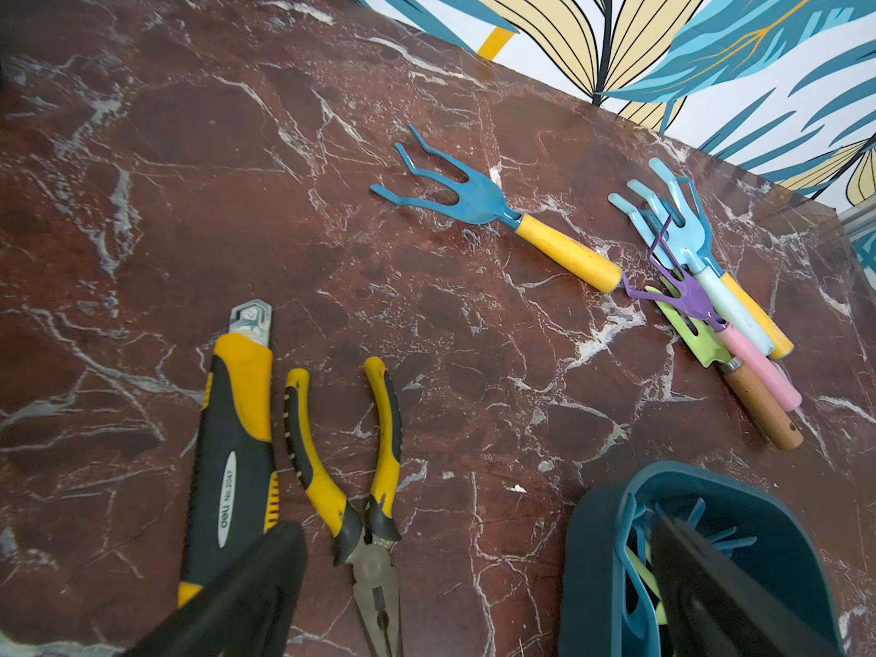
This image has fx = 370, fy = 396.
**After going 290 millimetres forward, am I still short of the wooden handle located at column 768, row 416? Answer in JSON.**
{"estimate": false}

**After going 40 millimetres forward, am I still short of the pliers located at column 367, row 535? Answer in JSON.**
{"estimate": true}

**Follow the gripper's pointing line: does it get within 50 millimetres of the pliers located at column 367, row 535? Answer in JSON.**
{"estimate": false}

